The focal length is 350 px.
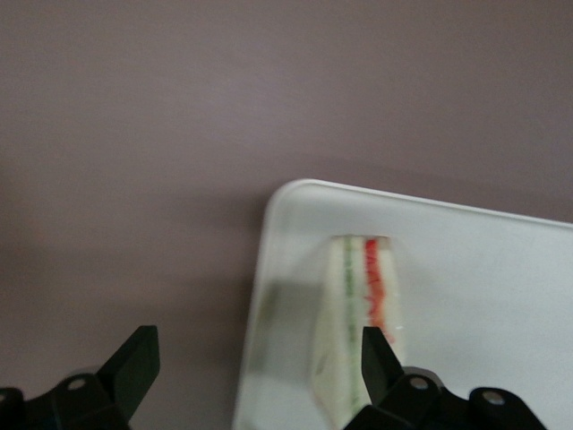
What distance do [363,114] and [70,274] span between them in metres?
0.283

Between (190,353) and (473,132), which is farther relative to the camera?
(190,353)

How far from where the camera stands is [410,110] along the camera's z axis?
0.917 ft

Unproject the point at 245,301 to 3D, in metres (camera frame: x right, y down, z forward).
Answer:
(-0.038, 0.072, 0.306)

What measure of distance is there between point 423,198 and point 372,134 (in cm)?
6.9

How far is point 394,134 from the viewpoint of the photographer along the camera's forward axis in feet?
0.927

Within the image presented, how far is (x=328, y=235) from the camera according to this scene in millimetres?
294

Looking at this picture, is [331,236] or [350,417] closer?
[350,417]

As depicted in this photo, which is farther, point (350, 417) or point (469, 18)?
point (469, 18)

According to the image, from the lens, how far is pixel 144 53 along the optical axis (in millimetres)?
268

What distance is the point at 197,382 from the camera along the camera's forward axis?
0.320 meters

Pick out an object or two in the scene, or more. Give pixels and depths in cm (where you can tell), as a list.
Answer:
- tray (483, 287): 30.8 cm
- sandwich (357, 323)

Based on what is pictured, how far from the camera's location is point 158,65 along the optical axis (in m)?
0.270

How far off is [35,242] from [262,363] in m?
0.223

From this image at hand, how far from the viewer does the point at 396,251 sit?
0.982ft

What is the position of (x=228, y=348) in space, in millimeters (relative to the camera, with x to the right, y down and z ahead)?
(-55, 117, 314)

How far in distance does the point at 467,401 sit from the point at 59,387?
121 mm

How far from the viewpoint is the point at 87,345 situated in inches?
12.25
